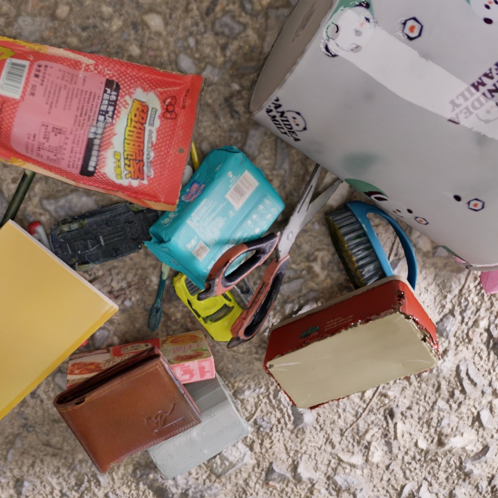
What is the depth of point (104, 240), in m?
0.633
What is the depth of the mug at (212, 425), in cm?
71.7
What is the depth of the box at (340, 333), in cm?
66.4
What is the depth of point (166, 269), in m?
0.660
